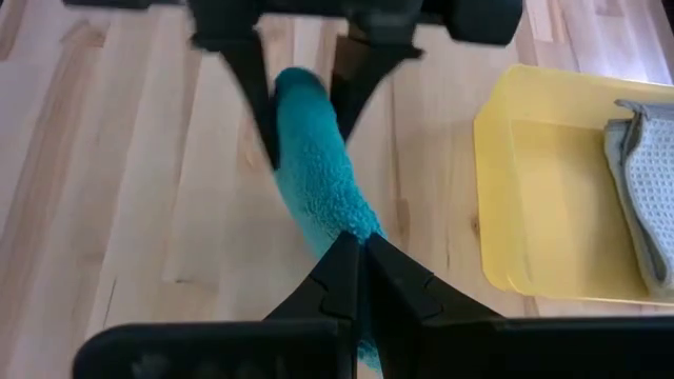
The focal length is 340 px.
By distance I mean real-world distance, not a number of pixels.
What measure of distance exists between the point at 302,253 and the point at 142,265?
12.4cm

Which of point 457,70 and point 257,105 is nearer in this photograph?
point 257,105

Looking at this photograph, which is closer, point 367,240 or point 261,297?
point 367,240

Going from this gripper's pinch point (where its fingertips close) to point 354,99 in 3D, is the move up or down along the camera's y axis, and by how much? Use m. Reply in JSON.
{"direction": "up", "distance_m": 0.064}

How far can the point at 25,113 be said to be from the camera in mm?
288

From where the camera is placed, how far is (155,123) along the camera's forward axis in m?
0.299

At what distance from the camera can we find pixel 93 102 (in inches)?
11.72

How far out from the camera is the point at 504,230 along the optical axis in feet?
0.911

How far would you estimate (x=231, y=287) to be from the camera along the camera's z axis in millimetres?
265

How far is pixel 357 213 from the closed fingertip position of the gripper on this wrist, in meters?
0.012

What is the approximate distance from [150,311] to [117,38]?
25.3cm

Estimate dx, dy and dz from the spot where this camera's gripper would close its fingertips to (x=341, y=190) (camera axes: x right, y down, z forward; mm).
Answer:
(-8, -18, 12)

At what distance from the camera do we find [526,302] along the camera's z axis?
28.9 centimetres

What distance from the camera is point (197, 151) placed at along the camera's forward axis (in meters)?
0.295

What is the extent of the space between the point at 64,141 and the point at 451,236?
1.114 ft

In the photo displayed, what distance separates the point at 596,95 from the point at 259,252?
0.337 m

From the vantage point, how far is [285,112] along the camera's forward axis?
0.159 metres

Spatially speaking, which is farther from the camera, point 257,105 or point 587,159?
point 587,159

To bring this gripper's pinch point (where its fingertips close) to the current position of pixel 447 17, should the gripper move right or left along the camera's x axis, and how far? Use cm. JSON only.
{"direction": "right", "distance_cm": 3.8}

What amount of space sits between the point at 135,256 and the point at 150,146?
9.3 cm

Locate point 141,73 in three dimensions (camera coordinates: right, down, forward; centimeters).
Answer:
(-17.8, -10.7, 31.2)

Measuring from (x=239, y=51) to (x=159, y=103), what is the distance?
20.4cm

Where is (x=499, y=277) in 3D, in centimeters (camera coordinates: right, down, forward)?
(13.5, 7.3, 28.0)

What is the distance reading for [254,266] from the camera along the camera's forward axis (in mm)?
272

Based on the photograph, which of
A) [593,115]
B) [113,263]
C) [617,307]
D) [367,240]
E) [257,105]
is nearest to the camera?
[367,240]

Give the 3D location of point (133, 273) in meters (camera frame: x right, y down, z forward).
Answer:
(-0.155, 0.064, 0.260)

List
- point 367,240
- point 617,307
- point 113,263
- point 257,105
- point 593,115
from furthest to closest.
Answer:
point 593,115 > point 617,307 > point 113,263 > point 257,105 > point 367,240
